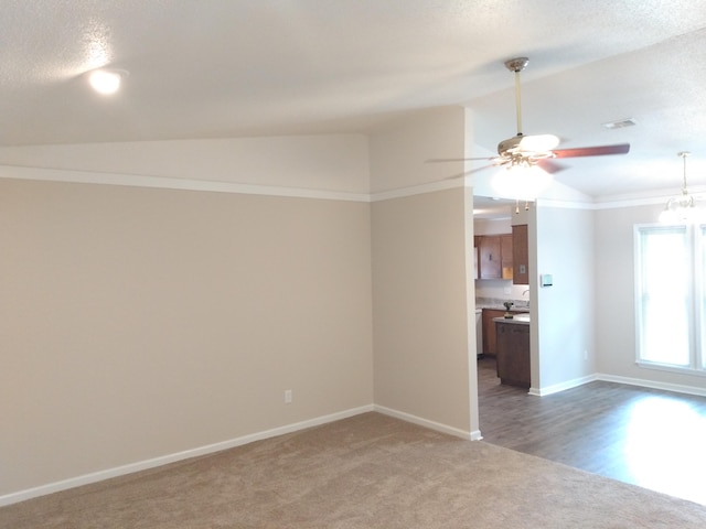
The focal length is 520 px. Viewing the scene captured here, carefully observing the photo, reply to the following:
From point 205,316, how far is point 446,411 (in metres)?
2.37

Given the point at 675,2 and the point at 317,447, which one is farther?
the point at 317,447

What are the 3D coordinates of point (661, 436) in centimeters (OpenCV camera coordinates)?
(281, 157, 475)

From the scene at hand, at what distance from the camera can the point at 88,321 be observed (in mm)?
3910

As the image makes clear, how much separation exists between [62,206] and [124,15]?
251 centimetres

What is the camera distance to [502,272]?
8945 mm

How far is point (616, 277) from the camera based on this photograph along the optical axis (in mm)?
6953

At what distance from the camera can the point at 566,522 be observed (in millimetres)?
3172

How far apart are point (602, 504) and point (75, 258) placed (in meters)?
4.05

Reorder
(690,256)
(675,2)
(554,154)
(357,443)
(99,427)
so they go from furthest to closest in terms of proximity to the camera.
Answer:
(690,256)
(357,443)
(99,427)
(554,154)
(675,2)

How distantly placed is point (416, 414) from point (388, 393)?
433mm

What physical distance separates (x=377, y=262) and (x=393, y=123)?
1.46m

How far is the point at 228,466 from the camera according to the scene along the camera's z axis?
4.16m

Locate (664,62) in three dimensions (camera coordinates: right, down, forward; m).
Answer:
(2.04, -1.33, 3.42)

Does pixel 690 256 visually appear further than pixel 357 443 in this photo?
Yes

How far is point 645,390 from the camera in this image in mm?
6500

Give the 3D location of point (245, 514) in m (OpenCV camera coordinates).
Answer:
(-0.70, 1.62, 3.38)

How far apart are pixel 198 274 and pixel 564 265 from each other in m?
4.61

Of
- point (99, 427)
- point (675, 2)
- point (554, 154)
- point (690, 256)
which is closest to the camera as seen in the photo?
point (675, 2)

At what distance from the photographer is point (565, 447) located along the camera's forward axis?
14.8 ft

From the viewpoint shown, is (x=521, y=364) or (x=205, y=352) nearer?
(x=205, y=352)

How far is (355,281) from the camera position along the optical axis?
558cm

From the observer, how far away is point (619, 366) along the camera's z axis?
6.94 m
